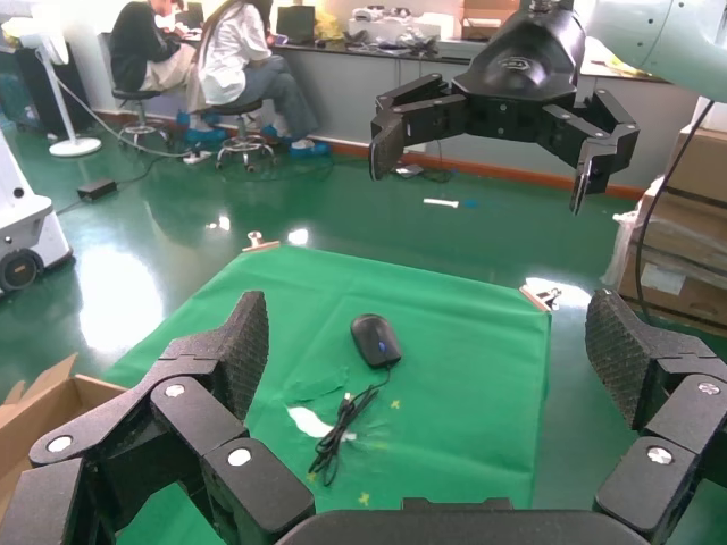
Prompt: I want to know how far point <265, 55> is from the camera.
Response: 10 feet

Prompt: Which one is more distant from the lens: the black mouse or point <524, 218>?
Response: point <524, 218>

